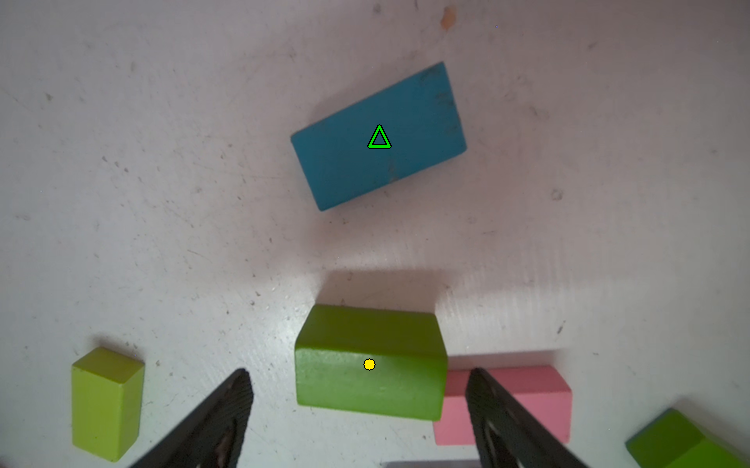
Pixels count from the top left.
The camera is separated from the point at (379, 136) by 3.8 in.
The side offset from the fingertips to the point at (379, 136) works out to 0.2 in to the right.
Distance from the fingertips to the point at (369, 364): 0.5 in.
